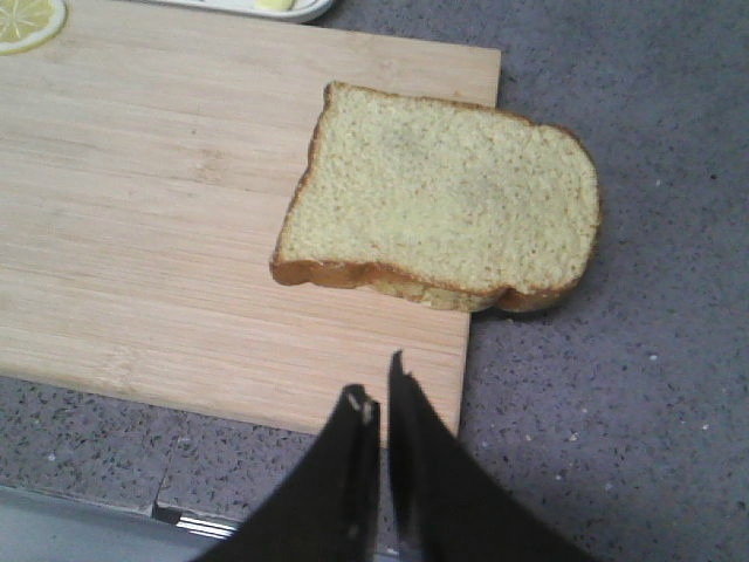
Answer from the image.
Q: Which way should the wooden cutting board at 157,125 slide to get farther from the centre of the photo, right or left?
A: Left
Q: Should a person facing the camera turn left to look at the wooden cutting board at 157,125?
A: No
